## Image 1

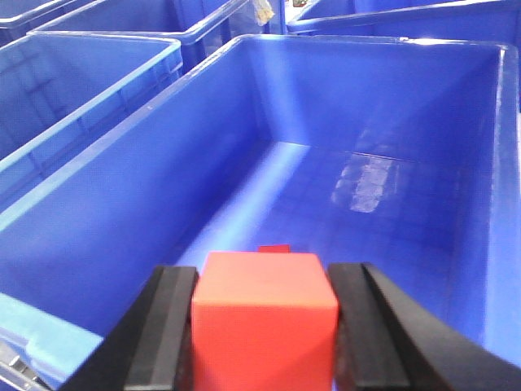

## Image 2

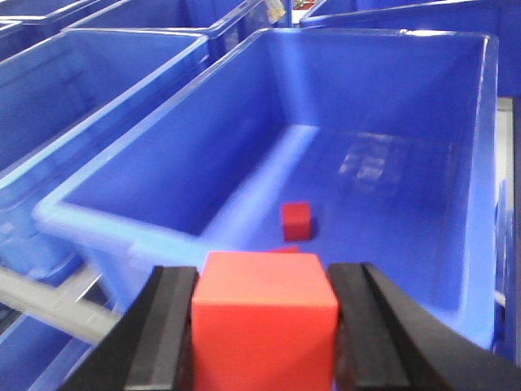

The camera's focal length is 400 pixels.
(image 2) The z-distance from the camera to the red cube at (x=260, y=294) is 0.093 meters.
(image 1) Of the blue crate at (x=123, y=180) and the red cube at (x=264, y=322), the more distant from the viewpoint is the blue crate.
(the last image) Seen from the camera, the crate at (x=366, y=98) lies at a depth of 0.666 meters.
